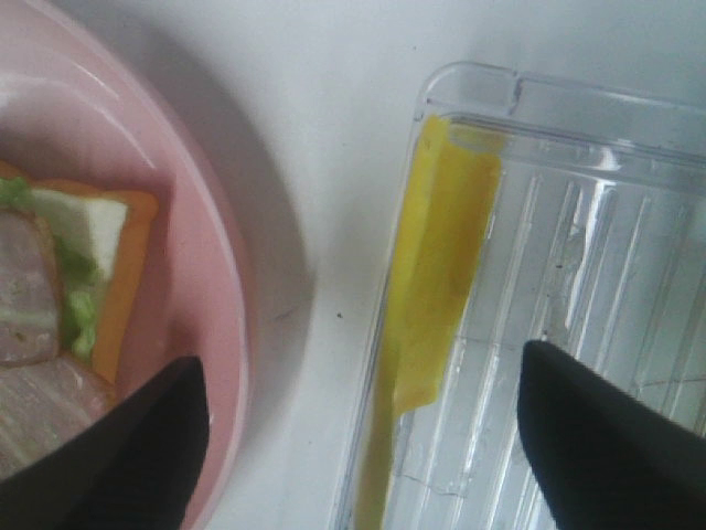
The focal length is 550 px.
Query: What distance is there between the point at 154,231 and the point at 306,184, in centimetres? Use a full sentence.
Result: As the crow flies, the point at 154,231 to the point at 306,184 is 4.9 cm.
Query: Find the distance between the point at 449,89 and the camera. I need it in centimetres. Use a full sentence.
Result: The distance between the lens and the point at 449,89 is 16.6 cm.
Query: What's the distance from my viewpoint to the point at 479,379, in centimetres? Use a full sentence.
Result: In this image, the depth of the point at 479,379 is roughly 17.9 cm.
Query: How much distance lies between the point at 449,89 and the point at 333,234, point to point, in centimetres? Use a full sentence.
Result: The point at 449,89 and the point at 333,234 are 5.7 cm apart.
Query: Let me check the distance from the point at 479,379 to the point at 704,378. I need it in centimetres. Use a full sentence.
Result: distance from the point at 479,379 to the point at 704,378 is roughly 6.8 cm
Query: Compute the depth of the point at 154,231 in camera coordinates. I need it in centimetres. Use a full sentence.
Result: The depth of the point at 154,231 is 17.1 cm.
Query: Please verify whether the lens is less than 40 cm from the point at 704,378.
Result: yes
